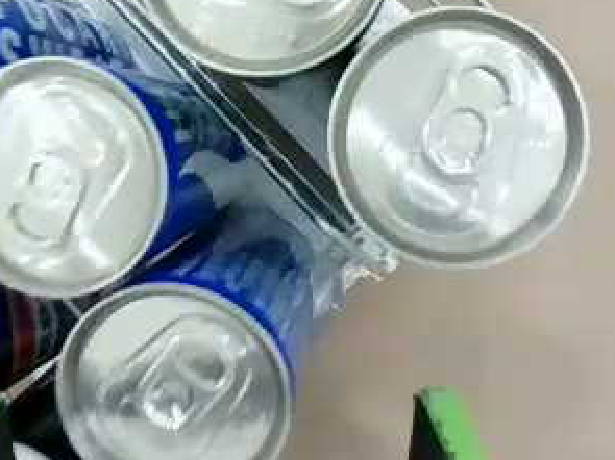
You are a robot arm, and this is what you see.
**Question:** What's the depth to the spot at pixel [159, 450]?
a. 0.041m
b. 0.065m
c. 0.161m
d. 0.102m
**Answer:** c

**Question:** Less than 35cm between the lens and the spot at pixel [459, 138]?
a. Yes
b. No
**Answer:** a

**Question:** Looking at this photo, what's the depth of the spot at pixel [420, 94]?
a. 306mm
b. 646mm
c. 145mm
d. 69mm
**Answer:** c

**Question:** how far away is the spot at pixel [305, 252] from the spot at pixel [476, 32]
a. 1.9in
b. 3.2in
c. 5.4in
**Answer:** c

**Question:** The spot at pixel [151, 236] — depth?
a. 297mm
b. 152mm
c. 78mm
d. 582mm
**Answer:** b

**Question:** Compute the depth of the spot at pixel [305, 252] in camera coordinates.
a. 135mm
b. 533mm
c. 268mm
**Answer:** c

